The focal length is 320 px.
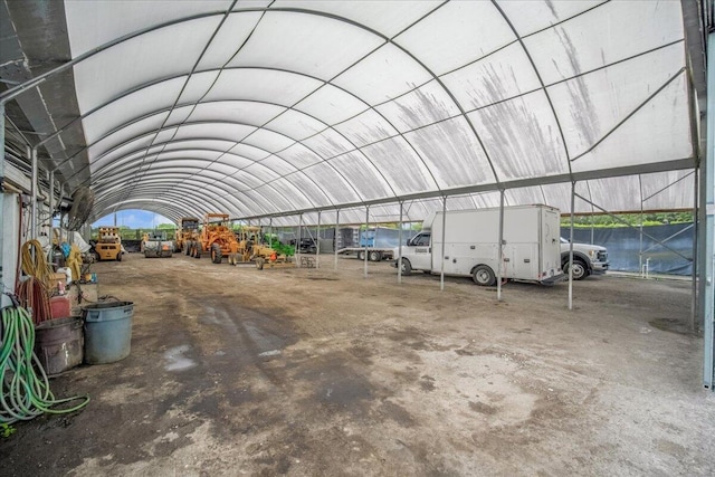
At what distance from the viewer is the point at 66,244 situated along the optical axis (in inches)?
364

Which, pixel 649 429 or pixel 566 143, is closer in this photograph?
pixel 649 429

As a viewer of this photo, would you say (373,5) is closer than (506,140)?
Yes

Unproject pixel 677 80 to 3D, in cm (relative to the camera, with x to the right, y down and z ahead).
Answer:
(578, -284, 579)

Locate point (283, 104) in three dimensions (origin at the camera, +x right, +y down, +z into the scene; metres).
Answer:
(-2.36, -4.26, 10.19)

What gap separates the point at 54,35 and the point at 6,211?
1958mm

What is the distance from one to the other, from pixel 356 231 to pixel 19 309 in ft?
92.8

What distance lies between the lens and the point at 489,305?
8.31 metres

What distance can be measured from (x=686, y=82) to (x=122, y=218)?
199 ft

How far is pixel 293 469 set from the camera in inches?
90.4

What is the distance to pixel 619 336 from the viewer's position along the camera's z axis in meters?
5.70

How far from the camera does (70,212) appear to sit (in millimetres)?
13062

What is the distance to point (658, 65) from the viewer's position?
223 inches

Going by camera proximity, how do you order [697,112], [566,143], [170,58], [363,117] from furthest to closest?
[363,117]
[566,143]
[170,58]
[697,112]

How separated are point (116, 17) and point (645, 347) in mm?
9139

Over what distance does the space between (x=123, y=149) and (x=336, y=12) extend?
10.2 meters

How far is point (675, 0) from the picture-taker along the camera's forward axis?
15.9ft

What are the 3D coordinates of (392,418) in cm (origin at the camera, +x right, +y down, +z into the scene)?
(33, 167, 298)

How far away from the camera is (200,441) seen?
2.61 meters

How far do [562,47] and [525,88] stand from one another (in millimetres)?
1149

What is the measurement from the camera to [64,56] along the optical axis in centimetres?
390

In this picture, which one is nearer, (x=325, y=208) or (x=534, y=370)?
(x=534, y=370)

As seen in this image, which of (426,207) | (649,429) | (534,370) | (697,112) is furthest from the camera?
(426,207)
